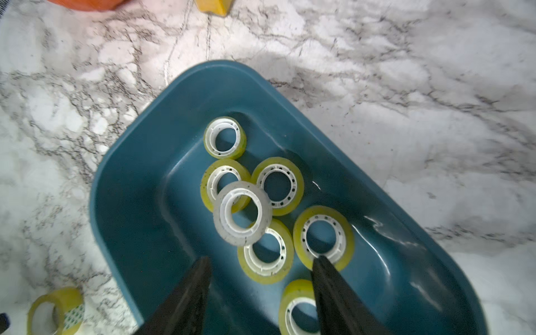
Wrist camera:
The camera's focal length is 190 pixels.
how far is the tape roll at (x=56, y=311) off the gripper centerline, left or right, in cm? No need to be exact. left 21
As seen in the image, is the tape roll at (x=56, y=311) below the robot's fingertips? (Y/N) Y
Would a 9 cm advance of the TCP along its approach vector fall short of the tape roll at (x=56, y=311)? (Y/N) N
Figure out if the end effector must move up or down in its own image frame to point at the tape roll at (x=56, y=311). down
